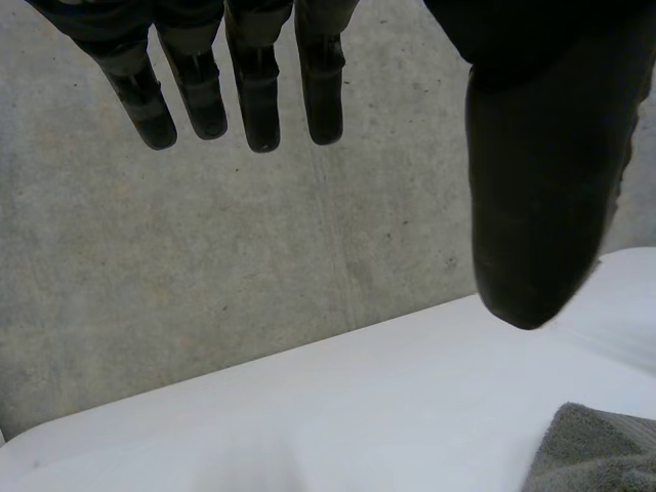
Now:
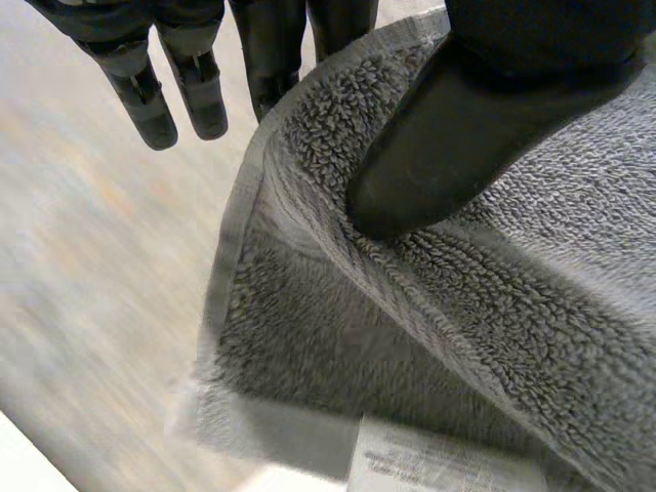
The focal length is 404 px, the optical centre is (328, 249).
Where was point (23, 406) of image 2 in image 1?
out of view
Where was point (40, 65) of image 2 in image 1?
out of view
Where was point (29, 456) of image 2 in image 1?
out of view
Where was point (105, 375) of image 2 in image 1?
[35, 255]
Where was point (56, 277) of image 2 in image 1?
[31, 157]
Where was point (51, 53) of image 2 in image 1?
out of view
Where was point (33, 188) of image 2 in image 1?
[44, 76]
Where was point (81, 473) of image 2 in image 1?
out of view
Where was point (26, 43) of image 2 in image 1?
out of view
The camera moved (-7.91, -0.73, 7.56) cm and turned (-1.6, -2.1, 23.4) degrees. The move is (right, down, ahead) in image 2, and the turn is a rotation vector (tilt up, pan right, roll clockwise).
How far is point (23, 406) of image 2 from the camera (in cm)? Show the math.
Same point in image 1: out of view, so can't triangulate
Depth ≈ 51.5 cm
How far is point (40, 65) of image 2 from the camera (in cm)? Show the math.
Same point in image 1: out of view, so can't triangulate
Depth ≈ 50.6 cm
